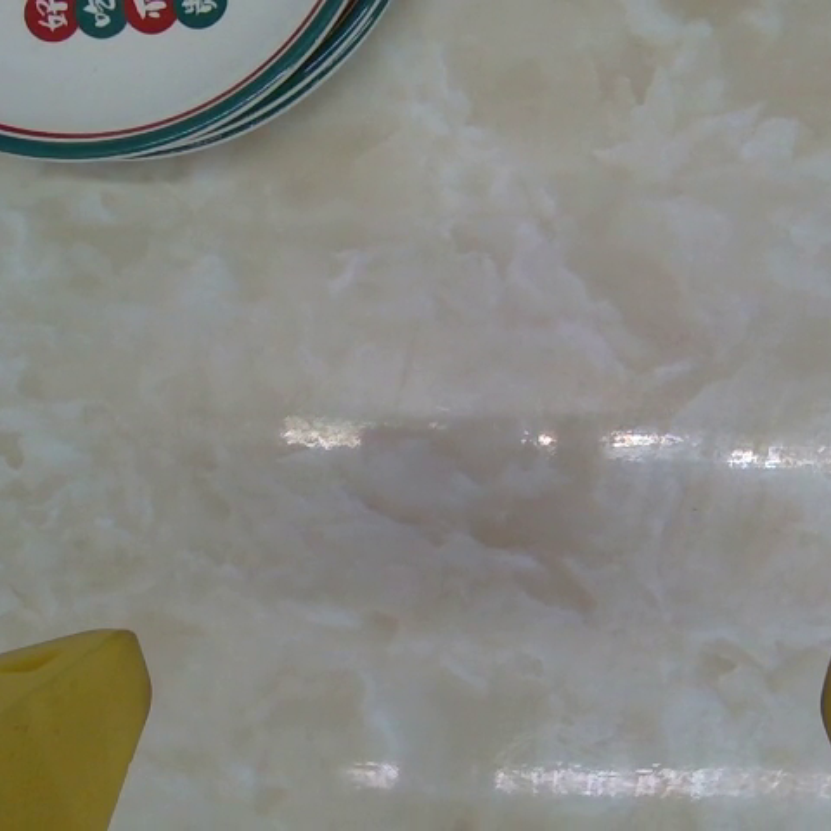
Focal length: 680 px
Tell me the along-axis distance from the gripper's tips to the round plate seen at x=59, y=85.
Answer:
Around 17.1 centimetres to go.
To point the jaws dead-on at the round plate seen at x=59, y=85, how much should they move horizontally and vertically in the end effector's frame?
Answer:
Shift 13.7 centimetres left and 7.4 centimetres up.
